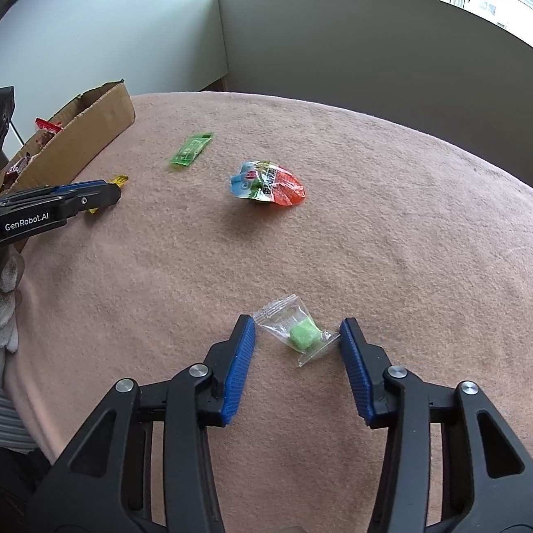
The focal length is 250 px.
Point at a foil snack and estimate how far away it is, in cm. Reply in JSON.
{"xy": [267, 183], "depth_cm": 15.1}
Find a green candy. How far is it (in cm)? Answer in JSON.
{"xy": [299, 333], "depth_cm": 11.8}
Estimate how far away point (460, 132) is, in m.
0.504
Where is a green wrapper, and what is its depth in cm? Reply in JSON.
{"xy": [192, 148], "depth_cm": 19.6}
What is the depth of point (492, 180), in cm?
18.2
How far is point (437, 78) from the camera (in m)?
0.421
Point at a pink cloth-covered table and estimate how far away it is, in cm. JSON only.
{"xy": [375, 246], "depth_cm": 14.7}
